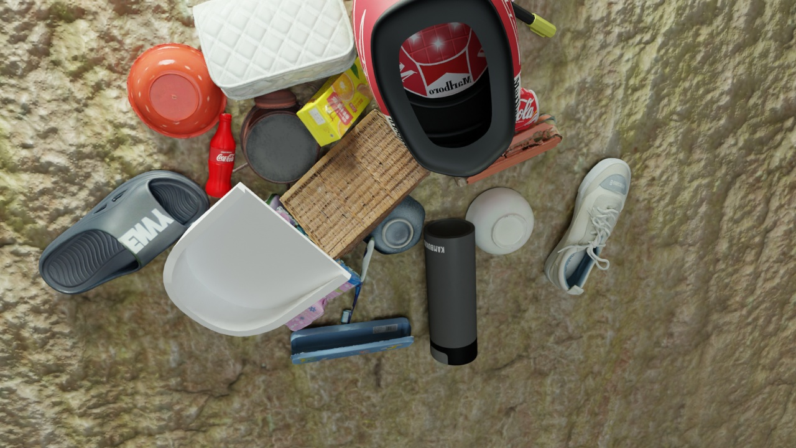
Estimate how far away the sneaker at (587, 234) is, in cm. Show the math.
Opposite edges: (623, 160), (564, 291)
Physical size parallel to the image plane ≈ 24.2 cm
Apparent size = √((623 - 564)² + (291 - 160)²) = 144 px
Focal length ≈ 570 px
Distance from the camera = focal length × physical size / apparent size = 570 × 24.2 / 144 = 95.8 cm
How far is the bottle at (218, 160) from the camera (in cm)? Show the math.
Opposite edges: (226, 113), (217, 198)
Physical size parallel to the image plane ≈ 12.2 cm
Apparent size = √((226 - 217)² + (198 - 113)²) = 85 px
Distance from the camera = focal length × physical size / apparent size = 570 × 12.2 / 85 = 81.8 cm
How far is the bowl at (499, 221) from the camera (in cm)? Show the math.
Opposite edges: (465, 219), (534, 219)
Physical size parallel to the image plane ≈ 11.3 cm
Apparent size = 534 - 465 = 69 px
Distance from the camera = focal length × physical size / apparent size = 570 × 11.3 / 69 = 93.3 cm
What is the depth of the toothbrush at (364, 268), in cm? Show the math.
Opposite edges: (373, 238), (344, 324)
Physical size parallel to the image plane ≈ 14.8 cm
Apparent size = √((373 - 344)² + (324 - 238)²) = 91 px
Distance from the camera = focal length × physical size / apparent size = 570 × 14.8 / 91 = 92.7 cm
